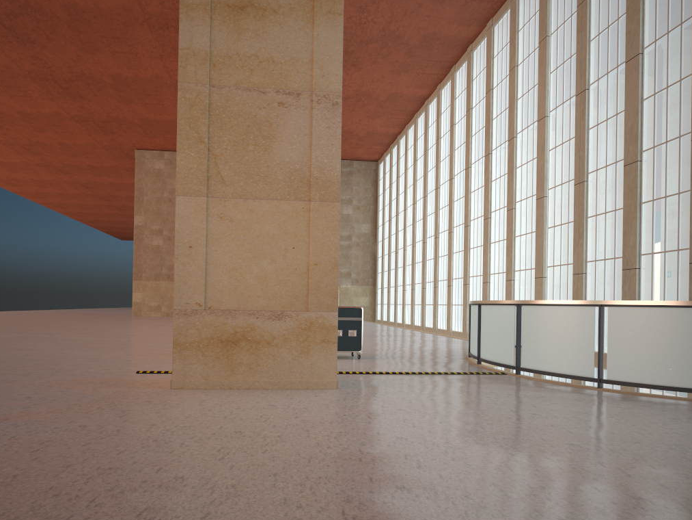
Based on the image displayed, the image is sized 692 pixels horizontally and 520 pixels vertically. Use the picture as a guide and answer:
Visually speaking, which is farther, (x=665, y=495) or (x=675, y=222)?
(x=675, y=222)

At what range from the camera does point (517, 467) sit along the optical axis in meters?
5.90

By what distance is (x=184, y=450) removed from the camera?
20.8 feet

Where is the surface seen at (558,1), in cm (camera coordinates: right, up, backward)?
(900, 1092, -2643)

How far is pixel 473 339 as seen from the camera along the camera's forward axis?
683 inches

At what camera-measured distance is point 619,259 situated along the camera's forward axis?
20.9 m

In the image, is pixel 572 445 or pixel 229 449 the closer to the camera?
pixel 229 449

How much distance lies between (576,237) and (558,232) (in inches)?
70.9

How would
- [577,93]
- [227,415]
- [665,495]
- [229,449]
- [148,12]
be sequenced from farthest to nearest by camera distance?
[148,12]
[577,93]
[227,415]
[229,449]
[665,495]

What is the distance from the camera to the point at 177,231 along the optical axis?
436 inches

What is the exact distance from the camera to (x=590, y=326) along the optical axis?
40.0 ft

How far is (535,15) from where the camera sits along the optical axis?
94.0ft

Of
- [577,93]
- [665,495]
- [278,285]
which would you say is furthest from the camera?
[577,93]

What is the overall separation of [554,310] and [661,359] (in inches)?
97.7

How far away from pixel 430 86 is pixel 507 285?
19.8m

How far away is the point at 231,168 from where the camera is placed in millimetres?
11324

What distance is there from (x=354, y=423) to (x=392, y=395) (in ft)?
8.63

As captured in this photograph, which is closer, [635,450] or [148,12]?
[635,450]

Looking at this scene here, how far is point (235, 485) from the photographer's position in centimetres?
515

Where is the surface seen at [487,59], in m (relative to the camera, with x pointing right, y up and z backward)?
(7.83, 11.04, -34.33)

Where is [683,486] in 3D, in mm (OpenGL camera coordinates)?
(3055, -2048, -5354)

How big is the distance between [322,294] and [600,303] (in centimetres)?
552

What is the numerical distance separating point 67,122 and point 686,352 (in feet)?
182
